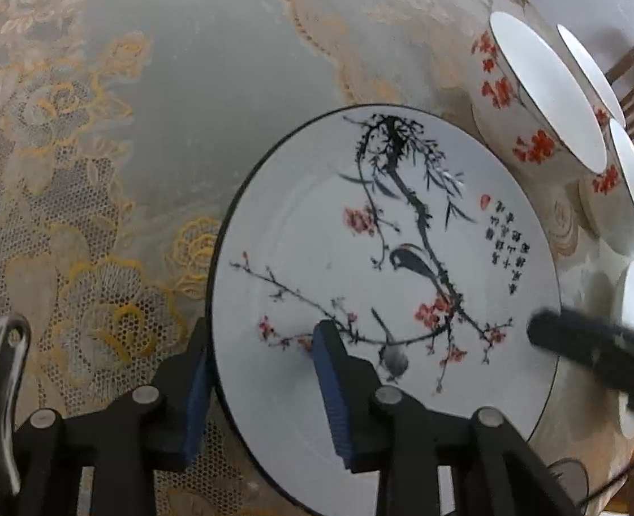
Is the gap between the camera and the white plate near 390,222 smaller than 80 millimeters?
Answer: no
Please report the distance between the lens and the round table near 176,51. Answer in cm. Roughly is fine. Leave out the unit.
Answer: 15
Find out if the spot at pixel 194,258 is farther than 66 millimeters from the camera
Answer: yes
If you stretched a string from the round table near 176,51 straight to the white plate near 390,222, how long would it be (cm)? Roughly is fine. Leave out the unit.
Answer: 14
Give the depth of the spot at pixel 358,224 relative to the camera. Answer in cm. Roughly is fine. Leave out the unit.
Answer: 15
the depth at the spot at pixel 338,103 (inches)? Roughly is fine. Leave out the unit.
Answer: 7
